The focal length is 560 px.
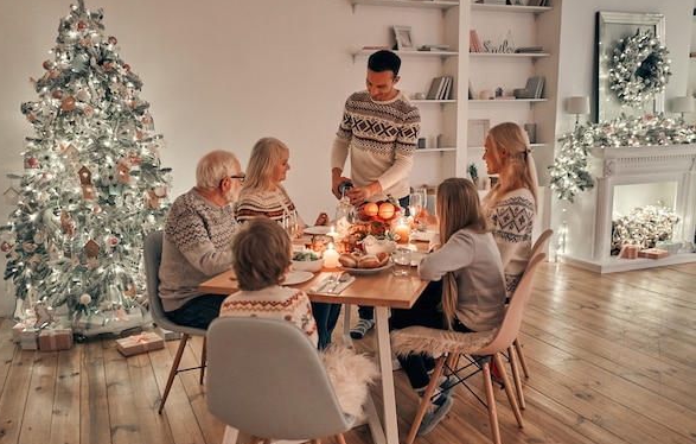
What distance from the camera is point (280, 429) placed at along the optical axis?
1.61 metres

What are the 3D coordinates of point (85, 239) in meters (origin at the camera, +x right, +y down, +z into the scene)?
(-1.63, 0.11, 3.53)

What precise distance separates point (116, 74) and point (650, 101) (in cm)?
489

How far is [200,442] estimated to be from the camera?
243cm

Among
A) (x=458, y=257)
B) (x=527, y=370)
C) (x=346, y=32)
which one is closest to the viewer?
(x=458, y=257)

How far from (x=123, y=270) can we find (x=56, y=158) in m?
0.80

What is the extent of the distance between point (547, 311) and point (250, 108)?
275 centimetres

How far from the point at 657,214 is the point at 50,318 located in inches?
207

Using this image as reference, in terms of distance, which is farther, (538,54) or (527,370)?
(538,54)

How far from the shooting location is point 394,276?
2241 millimetres

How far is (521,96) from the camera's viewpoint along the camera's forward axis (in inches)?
211

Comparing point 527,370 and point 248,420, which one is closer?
point 248,420

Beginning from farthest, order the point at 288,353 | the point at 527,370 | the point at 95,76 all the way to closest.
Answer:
the point at 95,76, the point at 527,370, the point at 288,353

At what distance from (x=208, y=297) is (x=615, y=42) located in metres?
4.71

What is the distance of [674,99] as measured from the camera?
5608 millimetres

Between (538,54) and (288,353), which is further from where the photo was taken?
(538,54)

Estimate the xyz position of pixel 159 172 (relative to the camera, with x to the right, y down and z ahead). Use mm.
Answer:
(-1227, -320, 3688)

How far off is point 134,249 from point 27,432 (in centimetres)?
136

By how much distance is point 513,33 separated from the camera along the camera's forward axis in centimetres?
537

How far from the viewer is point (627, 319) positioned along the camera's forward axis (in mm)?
3850

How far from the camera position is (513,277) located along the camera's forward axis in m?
2.47

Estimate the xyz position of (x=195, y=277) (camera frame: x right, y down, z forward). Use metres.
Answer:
(-0.69, 0.25, 2.55)

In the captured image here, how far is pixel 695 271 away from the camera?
16.6 ft
